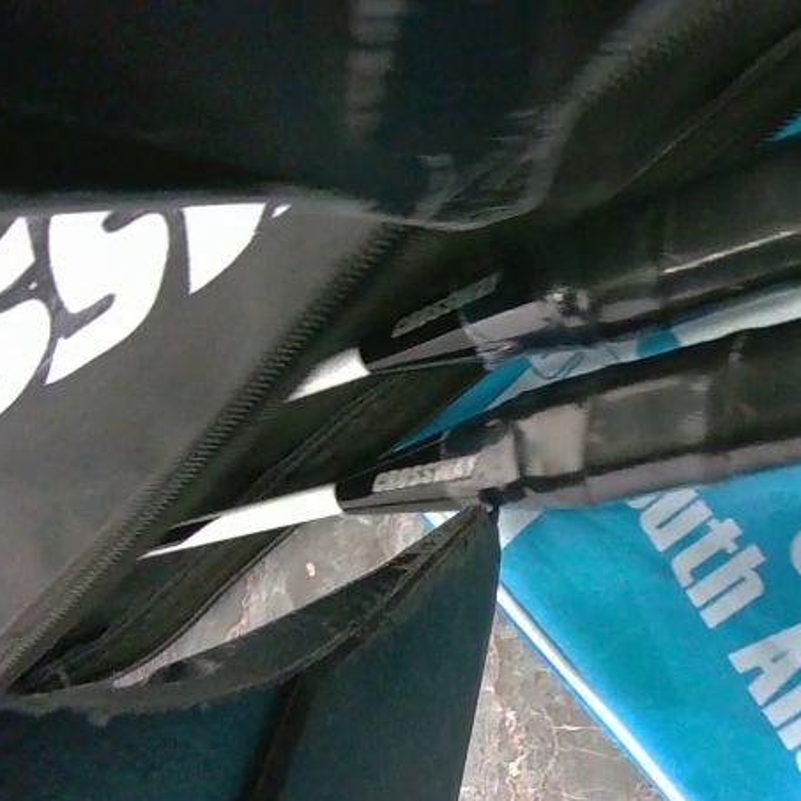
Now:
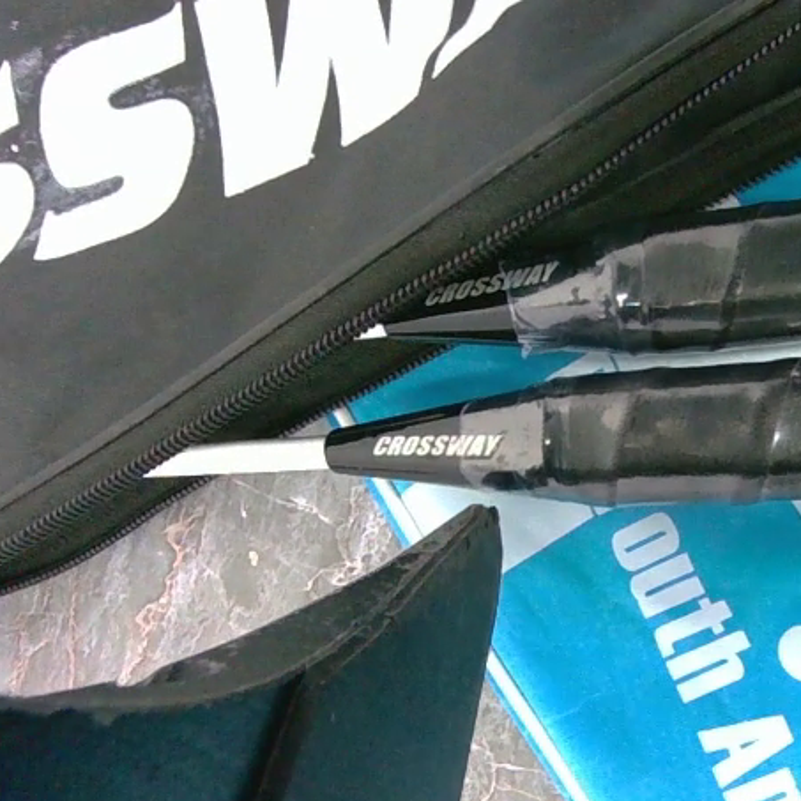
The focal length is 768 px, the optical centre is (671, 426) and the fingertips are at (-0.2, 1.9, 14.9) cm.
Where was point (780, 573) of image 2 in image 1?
[780, 479]
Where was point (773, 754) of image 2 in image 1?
out of view
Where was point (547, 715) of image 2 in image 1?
[588, 670]
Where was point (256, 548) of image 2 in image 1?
[312, 559]
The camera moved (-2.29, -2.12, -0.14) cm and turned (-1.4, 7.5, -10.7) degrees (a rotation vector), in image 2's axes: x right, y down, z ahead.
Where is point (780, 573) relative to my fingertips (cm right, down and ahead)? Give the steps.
Match in image 1: (780, 479)
Lens distortion: small
With the camera's turn undone = (780, 479) rotated by (1.4, -7.5, 10.7) degrees = (669, 470)
Shift in x = 669 − 780 = -111 px
Pixels from centre = 669 − 671 = -2 px
Depth = (focal length × move right − pixels from centre × move ahead) / shift = (768 × (-2.29) − (-2) × (-0.14)) / (-111) = (-1758.72 − 0.28) / (-111) = -1759 / (-111) = 15.8 cm
Right of the camera = (x − centre x) × depth / focal length = (780 − 671) × 15.8 / 768 = 2.2 cm
Down from the camera = (y − centre y) × depth / focal length = (573 − 426) × 15.8 / 768 = 3.0 cm
Offset = (right, down, depth) − fingertips = (2.2, 3.0, 15.8) − (-0.2, 1.9, 14.9) = (2.4, 1.1, 0.9) cm
Would closing now pinch that exact spot? maybe
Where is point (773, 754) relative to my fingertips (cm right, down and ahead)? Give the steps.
Match in image 1: out of view, so can't triangulate
Depth by eye ≈ 15.4 cm
Right of the camera = (x − centre x) × depth / focal length = (773 − 671) × 15.4 / 768 = 2.0 cm
Down from the camera = (y − centre y) × depth / focal length = (754 − 426) × 15.4 / 768 = 6.6 cm
Offset = (right, down, depth) − fingertips = (2.0, 6.6, 15.4) − (-0.2, 1.9, 14.9) = (2.2, 4.7, 0.5) cm
Would closing now pinch that exact spot? no
